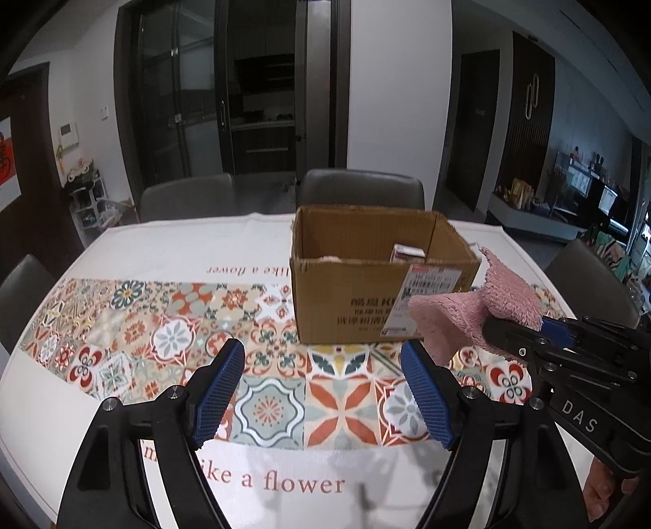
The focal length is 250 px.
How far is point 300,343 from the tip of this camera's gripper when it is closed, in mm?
238

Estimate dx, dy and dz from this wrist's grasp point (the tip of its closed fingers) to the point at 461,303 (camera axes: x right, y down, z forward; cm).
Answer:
(9.9, -1.6, 2.8)

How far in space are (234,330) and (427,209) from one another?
4.912 ft

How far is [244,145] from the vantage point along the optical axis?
2.93m

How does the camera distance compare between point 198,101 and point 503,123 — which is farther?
point 503,123

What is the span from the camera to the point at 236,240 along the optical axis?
1.915 ft

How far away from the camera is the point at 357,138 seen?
1.24 metres

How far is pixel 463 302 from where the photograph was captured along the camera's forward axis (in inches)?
6.23

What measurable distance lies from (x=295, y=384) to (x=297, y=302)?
111 mm

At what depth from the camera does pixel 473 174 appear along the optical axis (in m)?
2.48

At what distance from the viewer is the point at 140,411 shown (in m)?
0.06

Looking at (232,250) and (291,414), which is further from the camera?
(232,250)

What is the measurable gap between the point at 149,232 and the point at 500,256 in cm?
102.1

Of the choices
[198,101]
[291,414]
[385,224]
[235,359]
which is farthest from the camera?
[198,101]

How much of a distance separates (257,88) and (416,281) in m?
3.64

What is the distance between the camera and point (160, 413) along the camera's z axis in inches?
2.41

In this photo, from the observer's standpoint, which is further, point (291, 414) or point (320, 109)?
point (320, 109)

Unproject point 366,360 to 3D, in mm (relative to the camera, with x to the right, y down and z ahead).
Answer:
(62, 118, 336)

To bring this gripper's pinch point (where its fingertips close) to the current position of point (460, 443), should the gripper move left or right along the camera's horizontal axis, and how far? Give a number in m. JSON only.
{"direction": "right", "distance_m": 0.041}

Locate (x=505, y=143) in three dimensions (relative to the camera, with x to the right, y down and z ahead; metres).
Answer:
(1.818, -1.326, 1.732)

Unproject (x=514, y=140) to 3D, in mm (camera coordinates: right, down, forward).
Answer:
(1936, -1373, 1675)

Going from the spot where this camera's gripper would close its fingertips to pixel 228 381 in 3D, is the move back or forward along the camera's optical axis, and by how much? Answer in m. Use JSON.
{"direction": "back", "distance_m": 0.036}

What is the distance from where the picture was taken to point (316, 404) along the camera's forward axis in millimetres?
285

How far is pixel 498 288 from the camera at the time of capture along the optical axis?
130mm

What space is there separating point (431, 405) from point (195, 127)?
1.78m

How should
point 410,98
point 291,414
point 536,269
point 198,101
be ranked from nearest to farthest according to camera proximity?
point 291,414, point 536,269, point 410,98, point 198,101

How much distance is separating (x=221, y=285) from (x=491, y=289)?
0.44 meters
